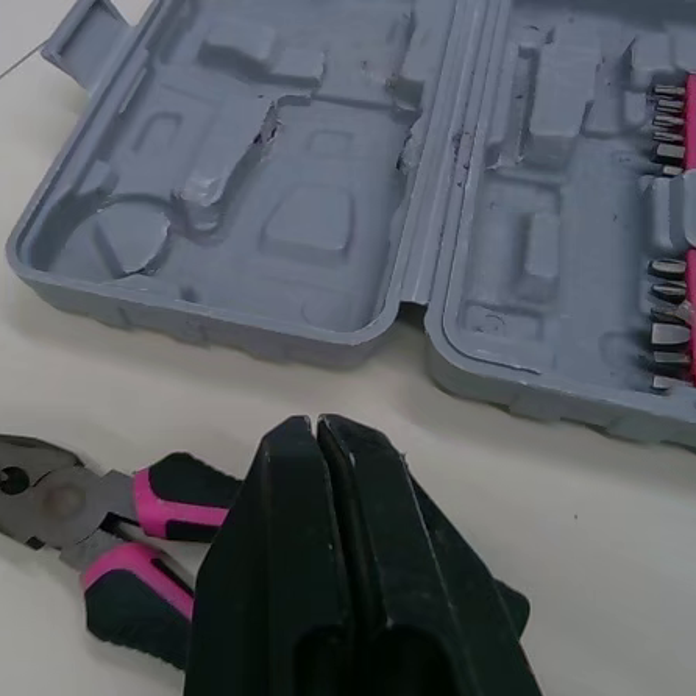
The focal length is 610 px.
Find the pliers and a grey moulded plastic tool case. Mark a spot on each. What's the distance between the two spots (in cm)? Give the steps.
Pliers: pixel (22, 484), depth: about 15.7 cm
Grey moulded plastic tool case: pixel (280, 172), depth: about 21.3 cm
Gap across the image: about 12.0 cm
Depth gap = 21.3 - 15.7 = 5.6 cm
Total distance = sqrt(gap across the image^2 + depth gap^2) = sqrt(12.0^2 + 5.6^2) = 13.2 cm
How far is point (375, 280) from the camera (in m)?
0.186
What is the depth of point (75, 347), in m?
0.189
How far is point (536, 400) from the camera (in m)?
0.159
